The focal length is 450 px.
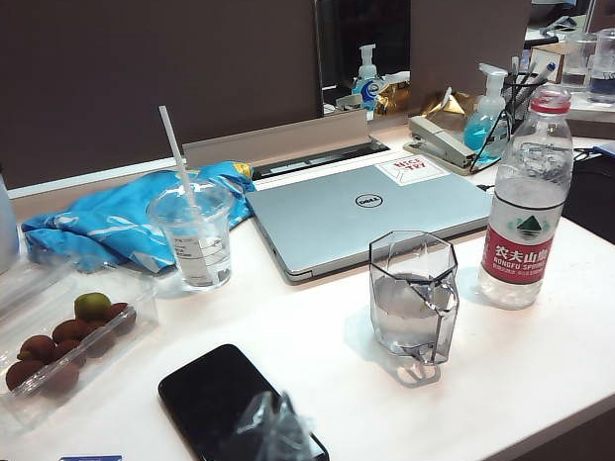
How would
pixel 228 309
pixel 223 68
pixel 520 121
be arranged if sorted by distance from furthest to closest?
pixel 520 121 → pixel 223 68 → pixel 228 309

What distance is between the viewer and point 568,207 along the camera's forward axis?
638 millimetres

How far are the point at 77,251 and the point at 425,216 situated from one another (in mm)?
455

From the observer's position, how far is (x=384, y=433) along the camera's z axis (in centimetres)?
36.9

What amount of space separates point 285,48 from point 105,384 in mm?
629

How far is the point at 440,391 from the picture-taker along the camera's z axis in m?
0.400

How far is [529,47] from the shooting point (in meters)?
1.158

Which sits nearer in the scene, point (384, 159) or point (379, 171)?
point (379, 171)

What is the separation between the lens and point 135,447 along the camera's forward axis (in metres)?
0.376

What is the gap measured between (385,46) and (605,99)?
0.524m

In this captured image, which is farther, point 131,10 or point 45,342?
point 131,10

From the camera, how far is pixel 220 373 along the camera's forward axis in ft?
1.377

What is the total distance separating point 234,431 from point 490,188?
0.534 metres

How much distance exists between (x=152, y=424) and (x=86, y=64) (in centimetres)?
57.6

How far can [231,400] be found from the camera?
0.395 metres

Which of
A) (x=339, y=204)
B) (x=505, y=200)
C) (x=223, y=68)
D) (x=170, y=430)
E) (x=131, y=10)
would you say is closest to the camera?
(x=170, y=430)

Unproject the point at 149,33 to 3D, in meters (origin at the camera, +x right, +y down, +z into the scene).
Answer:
(-0.251, -0.314, 0.725)

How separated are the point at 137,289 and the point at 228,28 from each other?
484mm

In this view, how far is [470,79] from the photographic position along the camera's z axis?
999 mm

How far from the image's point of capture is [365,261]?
56.6 centimetres

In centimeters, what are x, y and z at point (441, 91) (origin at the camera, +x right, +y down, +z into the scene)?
(29.1, -30.3, 97.7)

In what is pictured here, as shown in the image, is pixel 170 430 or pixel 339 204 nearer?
pixel 170 430

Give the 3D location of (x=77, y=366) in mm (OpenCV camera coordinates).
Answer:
(-207, 123, 412)
